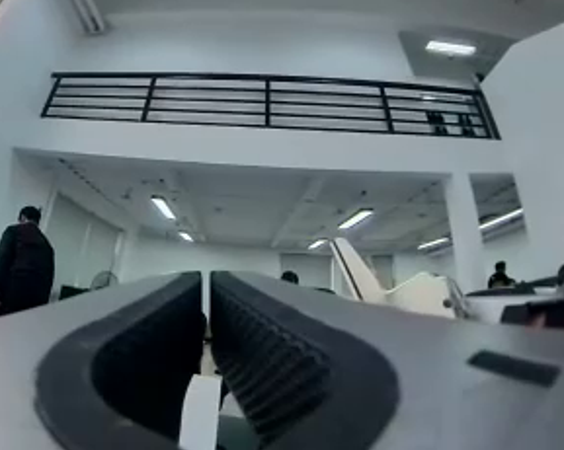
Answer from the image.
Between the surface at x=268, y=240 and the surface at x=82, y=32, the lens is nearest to the surface at x=82, y=32.
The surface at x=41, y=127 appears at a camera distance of 2.71 m.
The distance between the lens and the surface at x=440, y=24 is 3.87 m.
